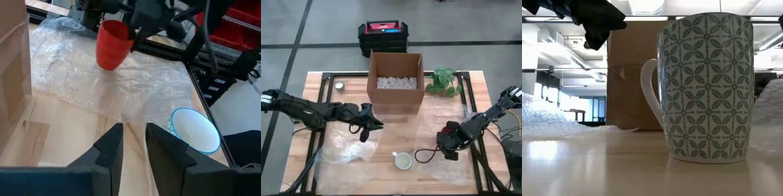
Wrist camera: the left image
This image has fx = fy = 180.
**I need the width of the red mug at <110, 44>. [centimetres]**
I'd estimate 7.9 cm.

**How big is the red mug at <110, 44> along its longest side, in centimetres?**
around 11.6 cm

